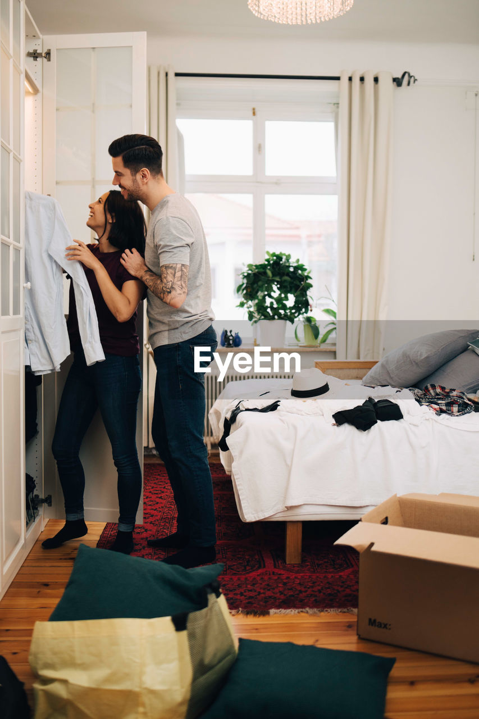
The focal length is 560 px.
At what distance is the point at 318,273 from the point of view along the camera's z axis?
4441mm

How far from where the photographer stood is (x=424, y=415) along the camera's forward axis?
2.17 meters

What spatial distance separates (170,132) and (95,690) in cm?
363

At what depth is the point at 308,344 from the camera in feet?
13.9

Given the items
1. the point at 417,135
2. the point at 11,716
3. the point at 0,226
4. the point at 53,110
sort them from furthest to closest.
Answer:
the point at 417,135
the point at 53,110
the point at 0,226
the point at 11,716

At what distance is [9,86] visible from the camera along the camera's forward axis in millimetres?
1792

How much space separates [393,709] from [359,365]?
2.54 metres

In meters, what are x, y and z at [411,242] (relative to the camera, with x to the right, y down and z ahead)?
(1.32, -0.90, 4.27)

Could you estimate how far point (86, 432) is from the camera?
2.33 metres

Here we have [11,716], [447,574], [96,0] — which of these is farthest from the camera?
[96,0]

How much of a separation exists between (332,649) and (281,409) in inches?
41.5

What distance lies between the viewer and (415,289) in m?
4.31

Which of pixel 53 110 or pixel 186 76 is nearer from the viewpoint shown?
pixel 53 110

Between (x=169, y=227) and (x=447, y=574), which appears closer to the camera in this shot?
(x=447, y=574)

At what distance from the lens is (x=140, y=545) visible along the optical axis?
2.19 m

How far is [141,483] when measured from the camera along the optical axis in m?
2.16

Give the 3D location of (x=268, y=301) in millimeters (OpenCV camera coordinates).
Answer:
(226, -454, 4379)

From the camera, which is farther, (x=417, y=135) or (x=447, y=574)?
(x=417, y=135)

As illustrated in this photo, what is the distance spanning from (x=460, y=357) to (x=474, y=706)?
1.76 meters

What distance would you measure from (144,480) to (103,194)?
1706mm

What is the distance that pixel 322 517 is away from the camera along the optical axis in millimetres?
2047

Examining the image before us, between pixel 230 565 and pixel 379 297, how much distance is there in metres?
2.68

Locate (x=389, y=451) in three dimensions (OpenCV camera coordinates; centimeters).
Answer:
(56, 34, 206)
